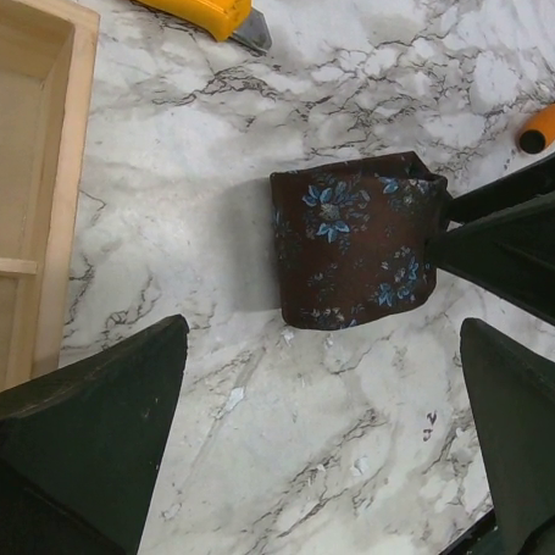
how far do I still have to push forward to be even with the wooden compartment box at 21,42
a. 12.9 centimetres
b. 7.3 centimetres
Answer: b
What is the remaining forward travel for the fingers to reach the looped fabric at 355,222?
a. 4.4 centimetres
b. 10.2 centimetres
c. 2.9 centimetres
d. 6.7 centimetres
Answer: d
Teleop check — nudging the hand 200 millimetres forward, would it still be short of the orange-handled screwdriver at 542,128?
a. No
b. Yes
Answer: b
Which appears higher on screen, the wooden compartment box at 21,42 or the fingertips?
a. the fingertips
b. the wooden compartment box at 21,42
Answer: b
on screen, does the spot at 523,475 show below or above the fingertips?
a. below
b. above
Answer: a
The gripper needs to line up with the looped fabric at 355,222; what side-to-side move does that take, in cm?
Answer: 1.2 centimetres to the right.
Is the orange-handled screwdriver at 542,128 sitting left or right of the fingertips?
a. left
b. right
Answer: b
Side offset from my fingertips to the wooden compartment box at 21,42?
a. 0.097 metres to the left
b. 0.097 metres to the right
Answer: a
